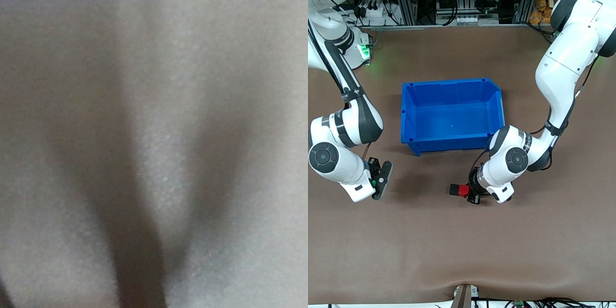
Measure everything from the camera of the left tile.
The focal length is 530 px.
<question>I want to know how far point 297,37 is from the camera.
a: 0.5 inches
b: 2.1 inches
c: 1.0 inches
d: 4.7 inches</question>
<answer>d</answer>
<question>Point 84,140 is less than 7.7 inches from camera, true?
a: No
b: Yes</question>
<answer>b</answer>
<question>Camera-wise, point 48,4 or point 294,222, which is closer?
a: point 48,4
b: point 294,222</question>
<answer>a</answer>
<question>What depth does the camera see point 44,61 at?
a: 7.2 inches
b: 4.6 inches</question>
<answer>b</answer>
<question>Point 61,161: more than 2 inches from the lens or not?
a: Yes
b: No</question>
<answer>a</answer>
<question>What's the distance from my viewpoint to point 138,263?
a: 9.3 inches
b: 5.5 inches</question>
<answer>b</answer>
